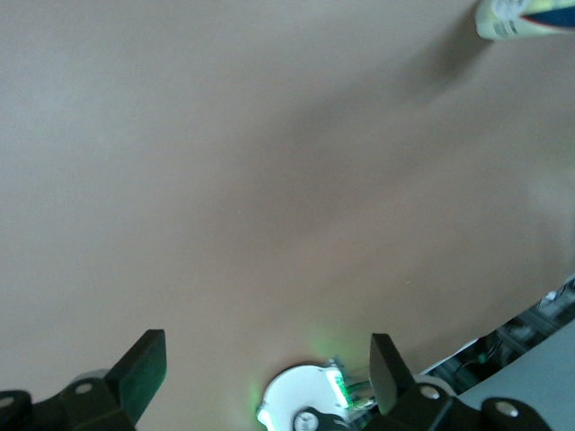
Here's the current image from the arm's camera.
- Measure pixel (314, 101) to pixel (229, 370), straight line. Give it in cm.
- 50.0cm.
- From the camera, how far is pixel (192, 32), in cm?
- 44.3cm.
- From this vantage point, how far off is pixel (229, 370), in cm?
- 65.0cm.
- Identify the one closer to the camera: pixel (402, 197) or pixel (120, 71).
- Pixel (120, 71).
